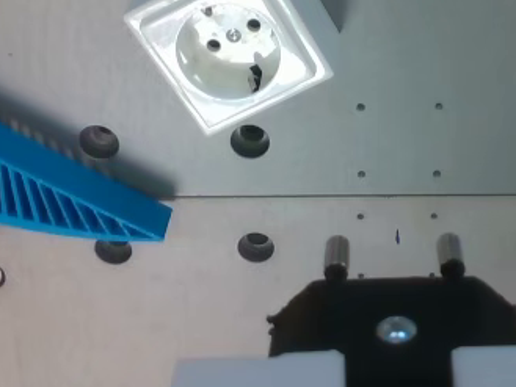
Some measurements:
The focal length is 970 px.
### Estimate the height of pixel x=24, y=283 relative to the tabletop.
It's 0.0 cm up.

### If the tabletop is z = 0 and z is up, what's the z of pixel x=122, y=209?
Its height is 2.5 cm.

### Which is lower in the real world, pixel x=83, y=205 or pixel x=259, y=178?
Pixel x=259, y=178 is lower.

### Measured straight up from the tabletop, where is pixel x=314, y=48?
Its height is 4.6 cm.

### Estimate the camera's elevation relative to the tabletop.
The camera is at 38.9 cm.

